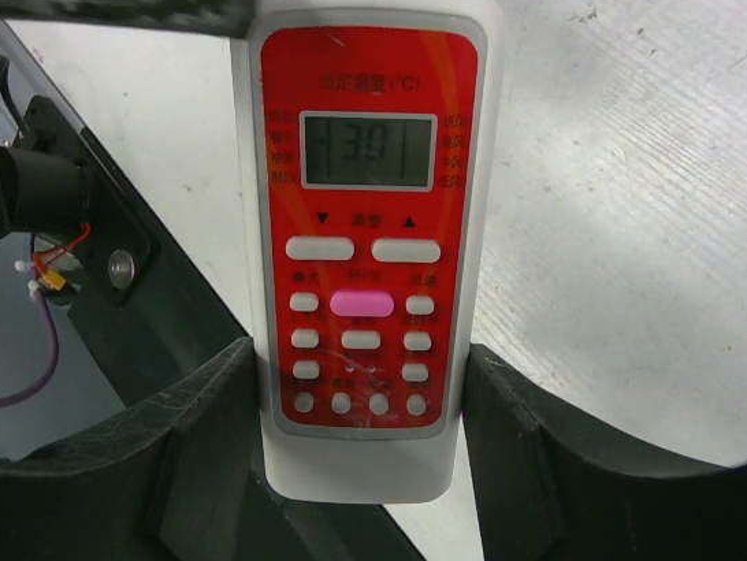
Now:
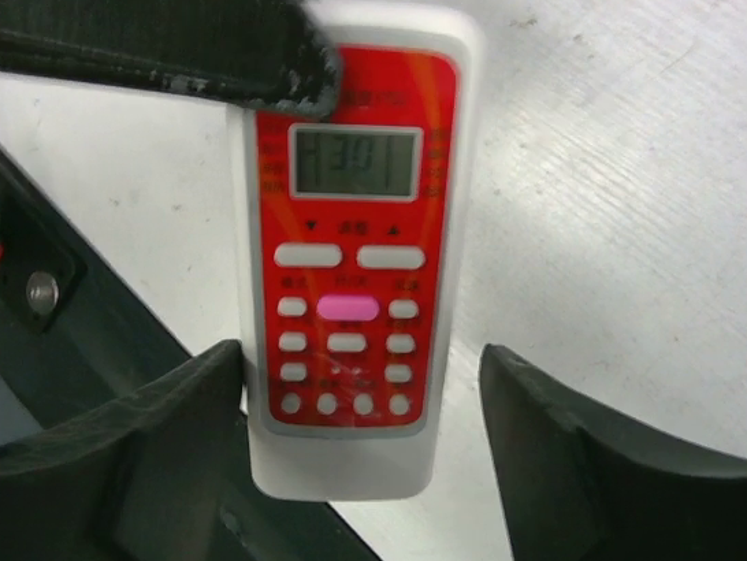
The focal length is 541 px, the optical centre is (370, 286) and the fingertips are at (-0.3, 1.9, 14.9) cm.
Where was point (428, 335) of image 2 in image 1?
[447, 333]
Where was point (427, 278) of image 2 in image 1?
[445, 273]
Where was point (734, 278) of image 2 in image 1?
out of view
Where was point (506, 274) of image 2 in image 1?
[553, 272]
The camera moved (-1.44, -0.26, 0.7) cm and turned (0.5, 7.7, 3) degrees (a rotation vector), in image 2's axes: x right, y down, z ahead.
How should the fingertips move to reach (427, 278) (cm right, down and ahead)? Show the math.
Same point in image 1: (445, 273)
Lens distortion: small
With the camera's turn undone = (445, 273) rotated by (-0.5, -7.7, -3) degrees = (371, 276)
Parallax in x = 371 - 427 = -56 px
Pixels from centre = 371 - 370 = 1 px
Depth = (focal length * move right - pixels from centre * move ahead) / parallax = (541 * (-1.44) - 1 * 0.7) / (-56) = (-779.04 - 0.7) / (-56) = -779.74 / (-56) = 13.9 cm
Right of the camera = (x - centre x) * depth / focal length = (427 - 370) * 13.9 / 541 = 1.5 cm
Down from the camera = (y - centre y) * depth / focal length = (278 - 286) * 13.9 / 541 = -0.2 cm
Offset = (right, down, depth) - fingertips = (1.5, -0.2, 13.9) - (-0.3, 1.9, 14.9) = (1.8, -2.1, -1.0) cm
Would the fingertips close on that exact spot? no
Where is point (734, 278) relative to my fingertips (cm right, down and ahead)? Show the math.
Same point in image 1: out of view, so can't triangulate
Estimated depth ~ 23.1 cm
Right of the camera ~ 15.7 cm
Down from the camera ~ -0.4 cm
Offset = (right, down, depth) - fingertips = (15.7, -0.4, 23.1) - (-0.3, 1.9, 14.9) = (16.0, -2.3, 8.2) cm
Would the fingertips close on that exact spot? no
